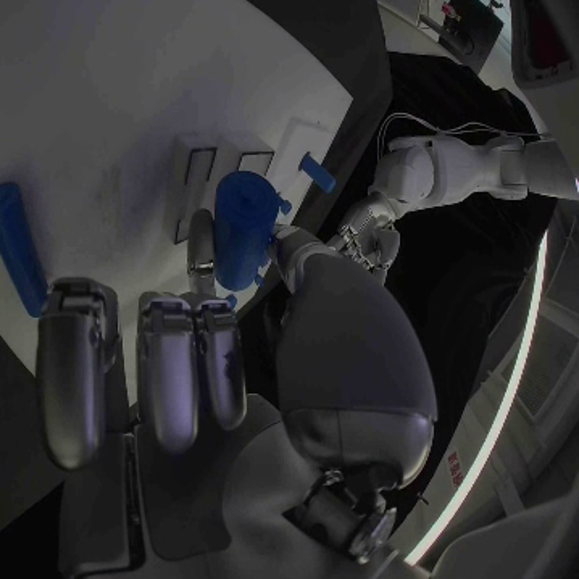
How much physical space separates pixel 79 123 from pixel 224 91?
7.6 cm

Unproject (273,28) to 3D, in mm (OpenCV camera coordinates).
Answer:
(-2, -120, 90)

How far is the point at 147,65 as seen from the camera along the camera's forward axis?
52 millimetres

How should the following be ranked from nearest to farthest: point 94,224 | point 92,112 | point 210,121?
point 92,112
point 94,224
point 210,121

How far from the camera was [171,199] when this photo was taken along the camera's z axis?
0.350 feet

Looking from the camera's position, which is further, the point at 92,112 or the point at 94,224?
the point at 94,224

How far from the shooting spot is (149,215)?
0.101 meters

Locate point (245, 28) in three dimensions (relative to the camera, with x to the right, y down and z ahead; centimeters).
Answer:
(-1.6, -10.6, 7.7)

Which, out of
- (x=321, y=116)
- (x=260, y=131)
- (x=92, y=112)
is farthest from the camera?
(x=321, y=116)

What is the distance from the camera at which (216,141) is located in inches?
4.40

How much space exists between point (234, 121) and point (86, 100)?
8.8 cm

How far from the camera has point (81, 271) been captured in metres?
0.077

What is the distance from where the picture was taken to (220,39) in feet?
0.232

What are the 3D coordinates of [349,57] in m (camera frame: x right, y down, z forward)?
(0.079, -0.203, 0.188)

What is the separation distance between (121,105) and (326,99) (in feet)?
0.697

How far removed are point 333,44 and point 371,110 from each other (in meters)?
0.323

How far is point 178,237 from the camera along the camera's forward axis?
0.124 meters

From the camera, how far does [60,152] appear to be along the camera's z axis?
4.1 cm

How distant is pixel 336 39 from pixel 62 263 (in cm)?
24.8

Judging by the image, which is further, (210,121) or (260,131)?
(260,131)

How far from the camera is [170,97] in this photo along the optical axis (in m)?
0.070

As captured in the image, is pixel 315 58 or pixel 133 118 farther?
pixel 315 58
